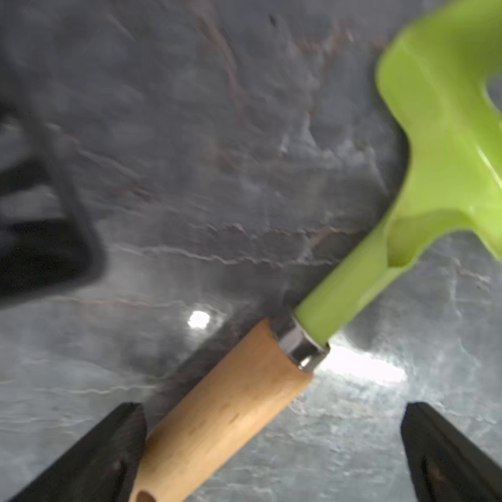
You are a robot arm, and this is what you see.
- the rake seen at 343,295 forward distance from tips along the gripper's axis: 6mm
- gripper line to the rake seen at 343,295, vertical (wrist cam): 41mm up
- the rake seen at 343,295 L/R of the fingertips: Right
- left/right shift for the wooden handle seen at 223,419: 13mm to the left
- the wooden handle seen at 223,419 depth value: 84mm
